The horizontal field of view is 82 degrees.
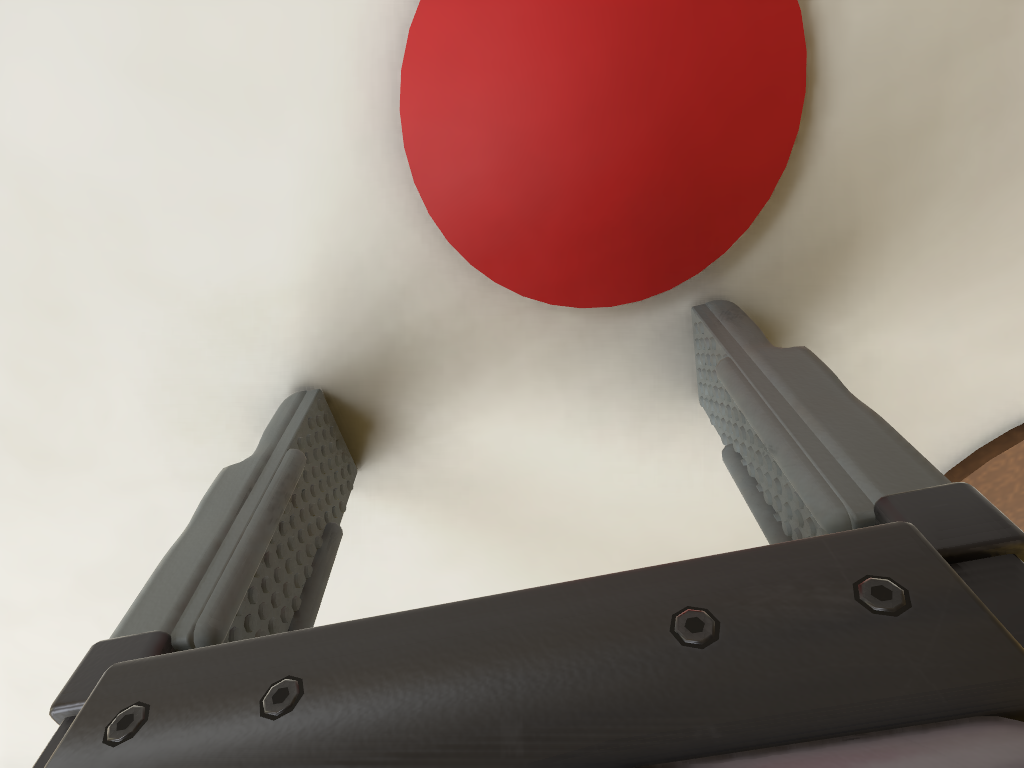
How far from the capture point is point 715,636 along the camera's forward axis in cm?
5.6

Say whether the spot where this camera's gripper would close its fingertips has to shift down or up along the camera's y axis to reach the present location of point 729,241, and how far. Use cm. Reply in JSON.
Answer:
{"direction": "up", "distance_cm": 3.4}

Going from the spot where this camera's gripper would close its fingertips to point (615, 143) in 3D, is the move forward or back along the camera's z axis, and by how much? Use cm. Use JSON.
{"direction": "back", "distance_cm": 3.9}

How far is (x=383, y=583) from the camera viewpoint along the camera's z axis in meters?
0.186

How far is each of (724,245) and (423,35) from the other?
0.245 feet

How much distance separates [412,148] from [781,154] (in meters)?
0.075

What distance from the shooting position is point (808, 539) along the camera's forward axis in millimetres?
64

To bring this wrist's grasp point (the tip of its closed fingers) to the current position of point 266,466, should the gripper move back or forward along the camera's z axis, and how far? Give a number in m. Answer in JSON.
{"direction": "back", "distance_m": 0.031}

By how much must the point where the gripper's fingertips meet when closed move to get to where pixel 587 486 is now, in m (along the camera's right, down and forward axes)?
(0.022, 0.027, 0.016)

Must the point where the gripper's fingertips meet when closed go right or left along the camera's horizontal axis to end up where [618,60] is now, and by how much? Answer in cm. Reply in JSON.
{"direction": "right", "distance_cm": 1.9}

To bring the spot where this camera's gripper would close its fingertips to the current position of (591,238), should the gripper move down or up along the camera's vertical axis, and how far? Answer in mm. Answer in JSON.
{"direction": "up", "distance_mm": 34}

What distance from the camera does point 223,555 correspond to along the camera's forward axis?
0.330 ft

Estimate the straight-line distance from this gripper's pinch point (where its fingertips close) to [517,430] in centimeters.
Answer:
1.2

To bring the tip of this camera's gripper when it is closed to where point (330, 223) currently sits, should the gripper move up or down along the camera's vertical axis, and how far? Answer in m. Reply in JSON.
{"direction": "up", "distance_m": 0.039}

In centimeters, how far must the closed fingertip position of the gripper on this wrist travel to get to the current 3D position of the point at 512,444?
1.6

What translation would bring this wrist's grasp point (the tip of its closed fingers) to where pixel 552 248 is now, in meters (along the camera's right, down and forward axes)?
(0.009, -0.032, -0.026)

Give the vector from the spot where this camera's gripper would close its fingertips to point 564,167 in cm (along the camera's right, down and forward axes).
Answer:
(1.0, -4.5, -3.7)

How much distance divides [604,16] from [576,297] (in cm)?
5.5

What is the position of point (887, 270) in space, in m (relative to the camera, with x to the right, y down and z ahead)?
(0.089, -0.027, 0.139)

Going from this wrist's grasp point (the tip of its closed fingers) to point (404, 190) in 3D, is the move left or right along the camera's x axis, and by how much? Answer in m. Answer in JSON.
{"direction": "left", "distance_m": 0.024}
